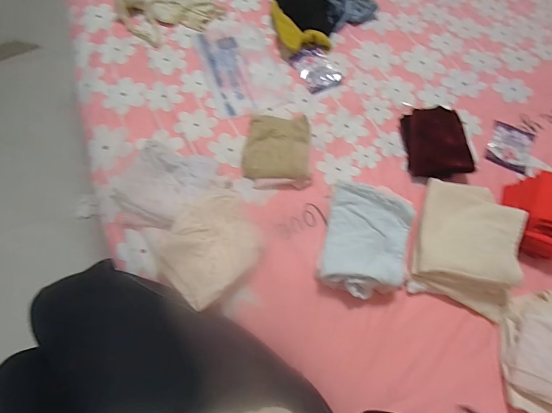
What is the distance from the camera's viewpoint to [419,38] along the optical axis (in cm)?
74.8

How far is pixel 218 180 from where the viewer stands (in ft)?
1.816

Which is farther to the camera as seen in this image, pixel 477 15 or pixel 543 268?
pixel 477 15

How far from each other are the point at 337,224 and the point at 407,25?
546mm

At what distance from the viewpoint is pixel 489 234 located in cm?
50.2

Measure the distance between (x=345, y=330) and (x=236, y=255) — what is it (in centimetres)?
20.5

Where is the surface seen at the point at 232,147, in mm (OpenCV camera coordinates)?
(-82, -112, 621)

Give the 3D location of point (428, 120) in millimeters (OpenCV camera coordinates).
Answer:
(272, -154, 589)

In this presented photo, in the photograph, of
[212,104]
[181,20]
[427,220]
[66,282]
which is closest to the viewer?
[66,282]

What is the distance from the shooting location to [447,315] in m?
0.508

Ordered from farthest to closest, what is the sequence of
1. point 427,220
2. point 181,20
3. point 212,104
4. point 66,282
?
point 181,20 > point 212,104 > point 427,220 > point 66,282

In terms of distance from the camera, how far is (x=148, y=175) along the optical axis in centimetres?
54.1

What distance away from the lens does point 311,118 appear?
658mm

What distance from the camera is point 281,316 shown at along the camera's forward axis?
1.659ft

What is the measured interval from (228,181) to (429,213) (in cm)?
34.1

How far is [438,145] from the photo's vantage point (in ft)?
1.861

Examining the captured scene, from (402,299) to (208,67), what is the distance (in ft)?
1.915

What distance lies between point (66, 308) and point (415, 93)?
0.741 m

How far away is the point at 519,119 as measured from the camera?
0.674m

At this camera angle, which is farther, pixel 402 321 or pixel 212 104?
pixel 212 104

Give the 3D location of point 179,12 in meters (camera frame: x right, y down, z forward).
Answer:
(-0.218, -0.442, 0.750)

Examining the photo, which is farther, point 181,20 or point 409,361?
point 181,20

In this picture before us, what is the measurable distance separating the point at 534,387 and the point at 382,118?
1.634 ft
